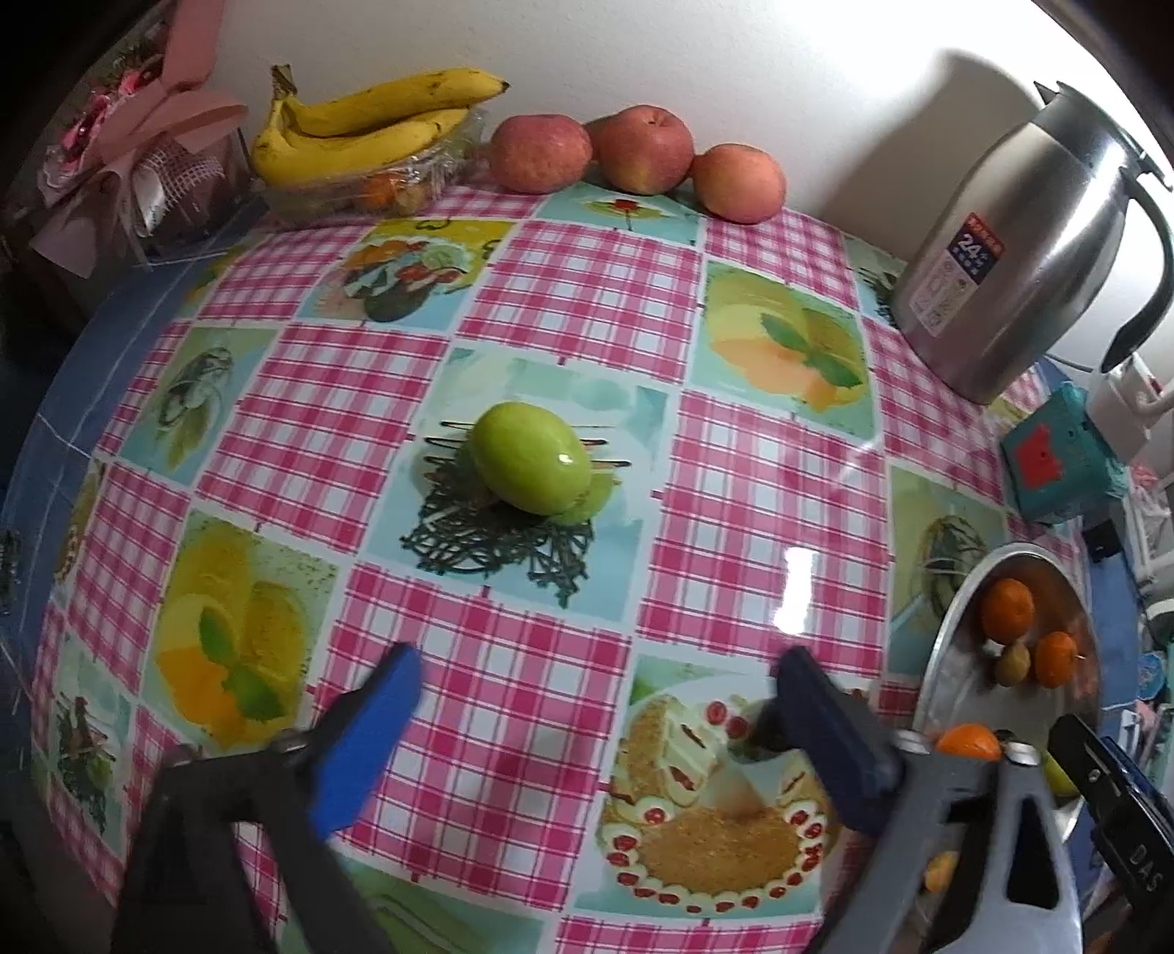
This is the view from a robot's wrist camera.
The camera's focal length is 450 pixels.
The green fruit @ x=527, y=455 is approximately 50 millimeters in width.
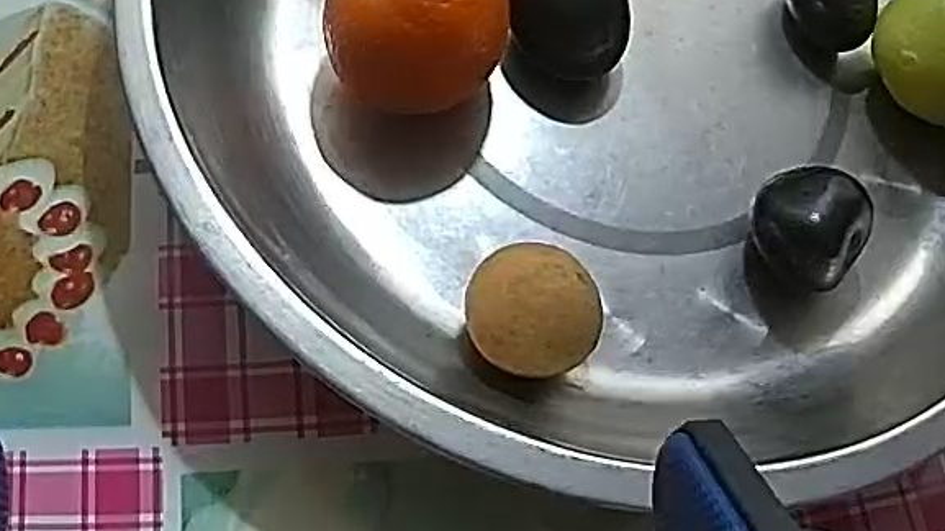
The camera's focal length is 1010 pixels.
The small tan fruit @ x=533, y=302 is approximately 26 millimeters in width.
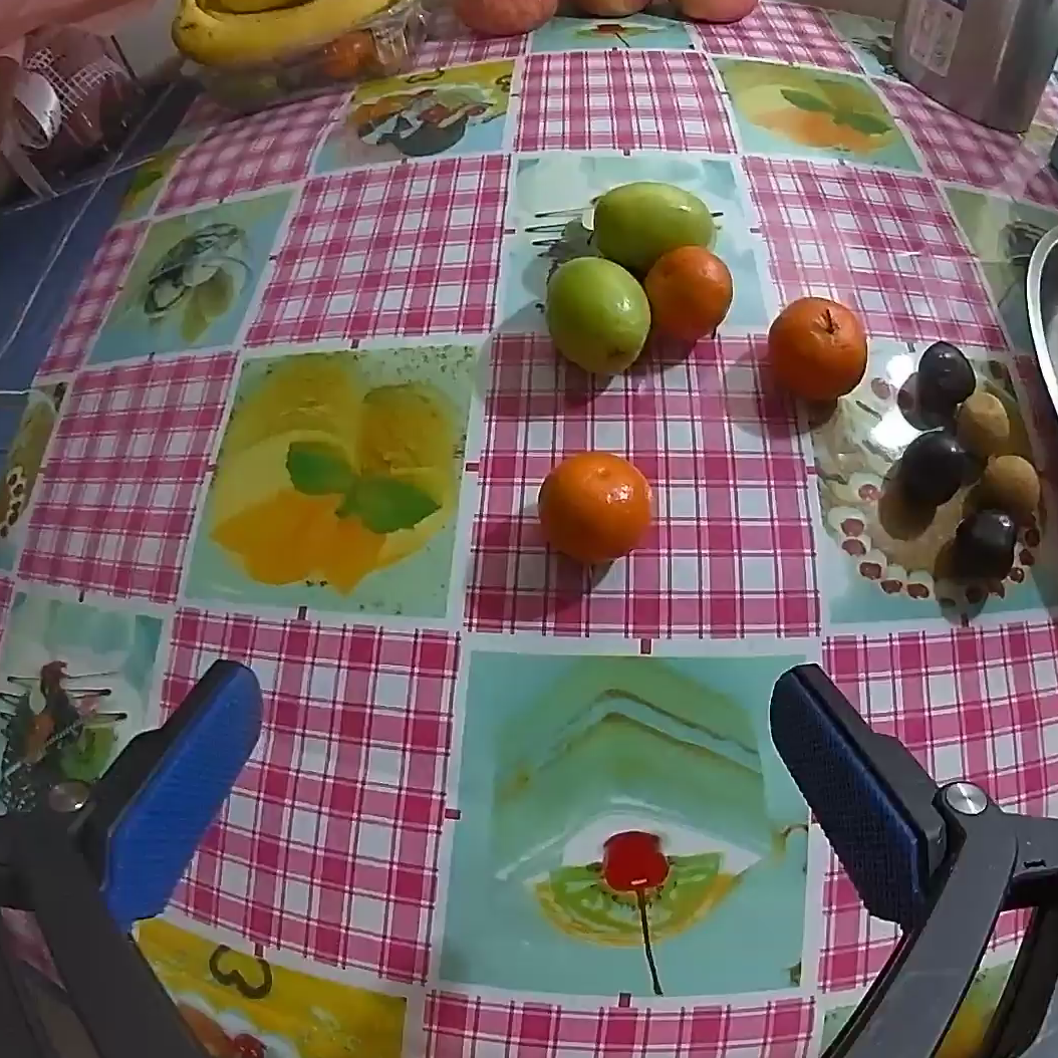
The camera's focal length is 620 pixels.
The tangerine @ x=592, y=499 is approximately 35 millimeters in width.
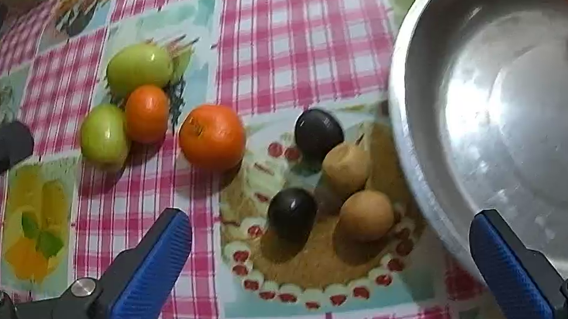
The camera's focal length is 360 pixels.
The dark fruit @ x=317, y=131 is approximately 24 millimeters in width.
